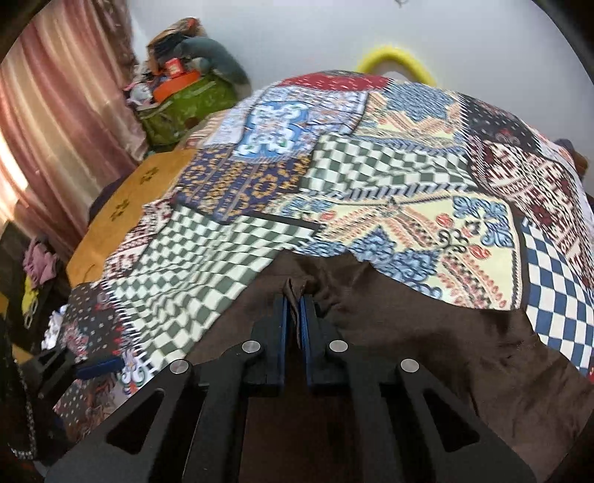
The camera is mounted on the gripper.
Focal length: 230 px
Report the depth value at the surface at x=437, y=304. Roughly is fine. Spell it out. One hundred six millimetres
Is a dark brown garment in the frame? Yes
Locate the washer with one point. No washer in view
Calculate the distance from the surface at x=458, y=312 to the surface at x=213, y=234. Roughly is fine. Spell it out. Three hundred eight millimetres
Locate the green bag with one point. x=182, y=108
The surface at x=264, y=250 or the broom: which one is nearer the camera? Can't see any broom
